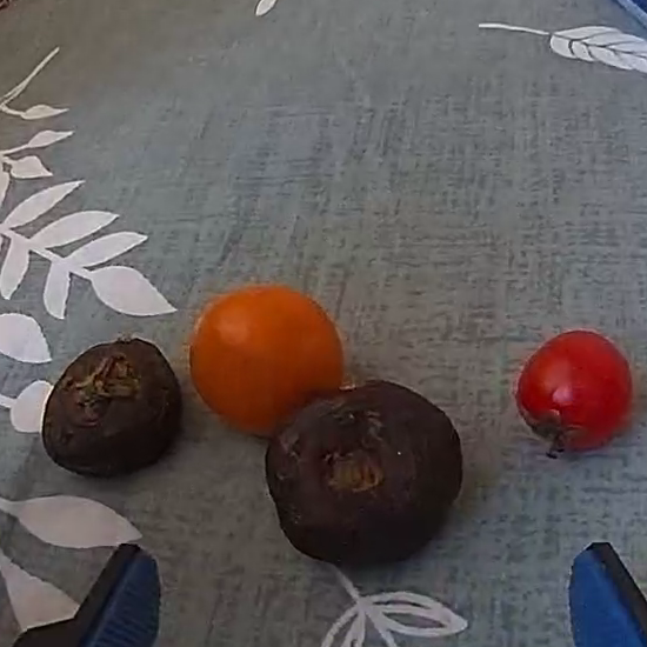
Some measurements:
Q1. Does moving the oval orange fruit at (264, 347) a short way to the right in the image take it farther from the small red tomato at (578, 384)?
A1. no

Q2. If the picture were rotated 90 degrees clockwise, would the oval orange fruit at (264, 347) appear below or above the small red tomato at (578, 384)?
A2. above

